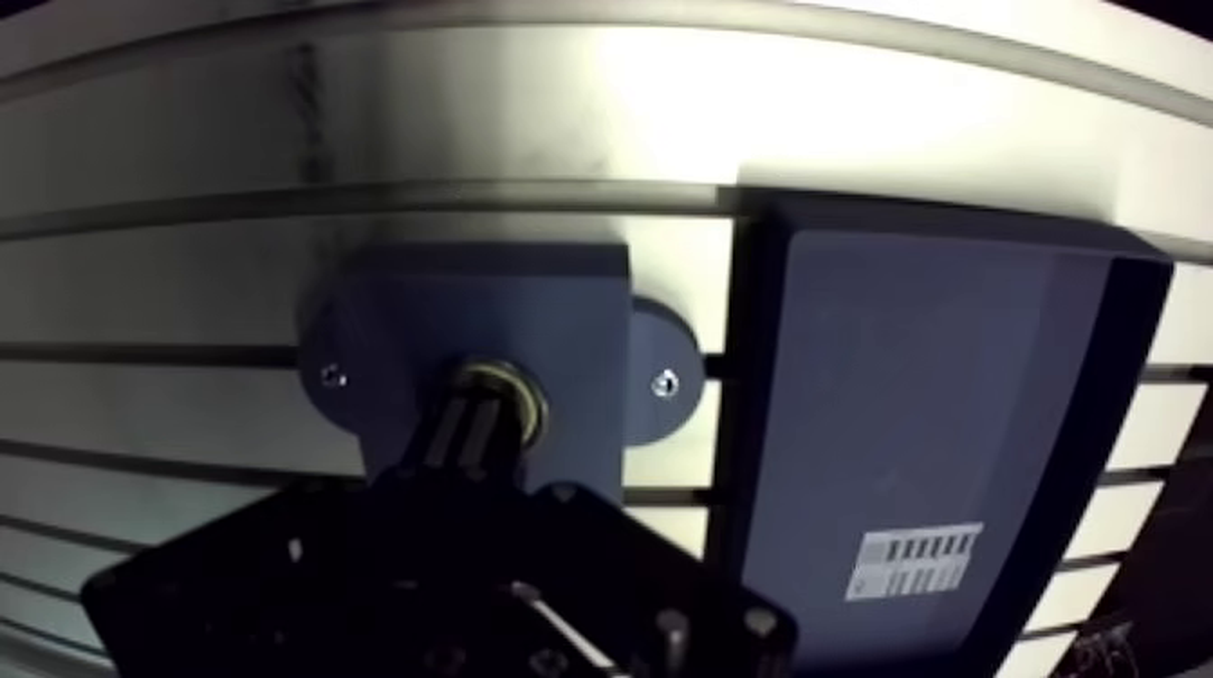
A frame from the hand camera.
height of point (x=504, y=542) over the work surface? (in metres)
0.092

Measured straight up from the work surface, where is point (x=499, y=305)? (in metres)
0.024

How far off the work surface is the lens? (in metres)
0.175

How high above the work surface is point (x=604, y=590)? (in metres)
0.102

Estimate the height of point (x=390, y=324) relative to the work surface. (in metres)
0.025

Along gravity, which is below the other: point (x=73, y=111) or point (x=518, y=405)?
point (x=73, y=111)

